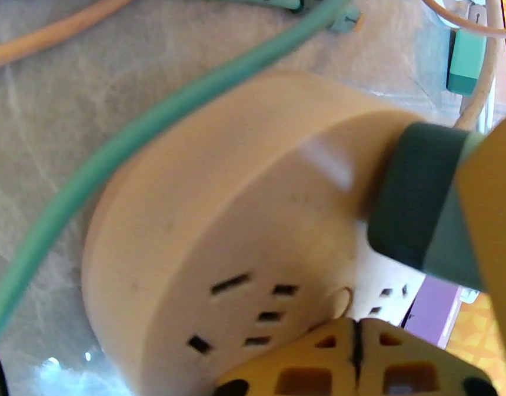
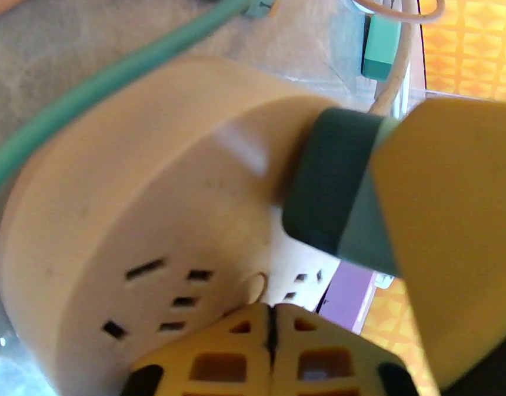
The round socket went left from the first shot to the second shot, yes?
yes

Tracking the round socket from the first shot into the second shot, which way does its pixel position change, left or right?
left

